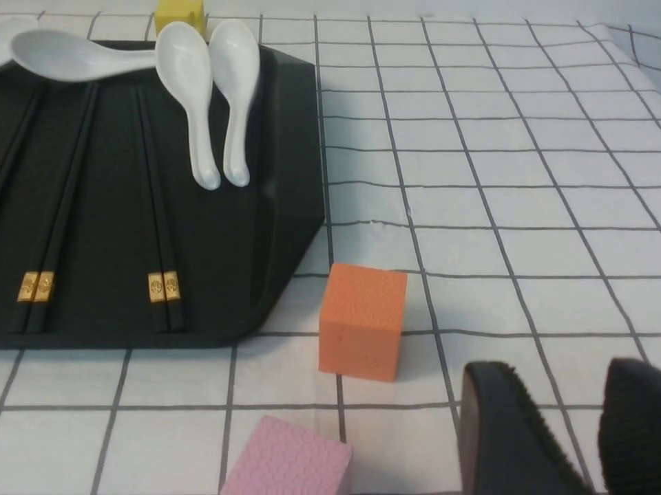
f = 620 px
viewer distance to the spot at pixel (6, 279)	33 cm
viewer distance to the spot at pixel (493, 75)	52 cm
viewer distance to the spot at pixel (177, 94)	44 cm
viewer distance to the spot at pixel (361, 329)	27 cm
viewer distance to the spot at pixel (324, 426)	27 cm
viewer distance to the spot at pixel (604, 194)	40 cm
